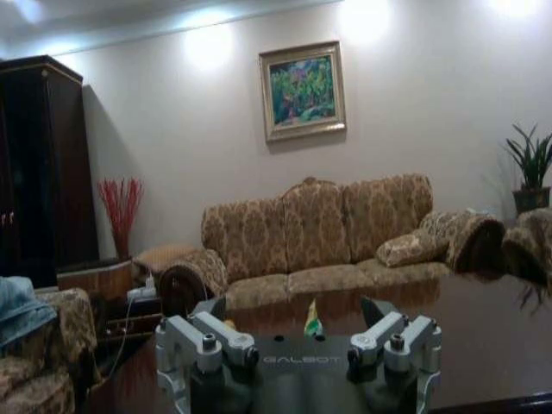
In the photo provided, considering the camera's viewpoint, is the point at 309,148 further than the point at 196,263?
Yes

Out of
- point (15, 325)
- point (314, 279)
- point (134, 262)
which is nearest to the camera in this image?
point (15, 325)

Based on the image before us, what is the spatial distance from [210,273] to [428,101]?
2.28 m

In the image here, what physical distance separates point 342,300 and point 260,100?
6.096ft

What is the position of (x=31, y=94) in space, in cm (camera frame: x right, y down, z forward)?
(-207.6, -72.6, 234.5)

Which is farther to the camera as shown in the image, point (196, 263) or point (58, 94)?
point (58, 94)

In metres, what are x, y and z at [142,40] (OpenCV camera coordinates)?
(-1.322, -1.234, 2.717)

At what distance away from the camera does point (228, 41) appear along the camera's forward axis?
8.858ft

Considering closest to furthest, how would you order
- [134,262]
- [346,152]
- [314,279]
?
[314,279], [134,262], [346,152]

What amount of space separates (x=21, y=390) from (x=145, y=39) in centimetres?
243.2

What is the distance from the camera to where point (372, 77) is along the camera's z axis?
2.64 meters

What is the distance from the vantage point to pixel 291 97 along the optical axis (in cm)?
269.6

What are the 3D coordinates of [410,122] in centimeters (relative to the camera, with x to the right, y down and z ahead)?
(123.8, -62.1, 262.7)

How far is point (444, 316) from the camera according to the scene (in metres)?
0.98

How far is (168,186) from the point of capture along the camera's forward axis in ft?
8.88

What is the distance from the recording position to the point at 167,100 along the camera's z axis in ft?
8.90

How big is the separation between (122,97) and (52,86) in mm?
540

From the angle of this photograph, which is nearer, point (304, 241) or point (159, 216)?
point (304, 241)

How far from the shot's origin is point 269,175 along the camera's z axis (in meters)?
2.69

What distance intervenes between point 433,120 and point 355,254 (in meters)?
1.26

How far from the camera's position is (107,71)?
272.6cm

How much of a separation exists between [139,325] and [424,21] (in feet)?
10.17

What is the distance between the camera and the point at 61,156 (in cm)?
240.2
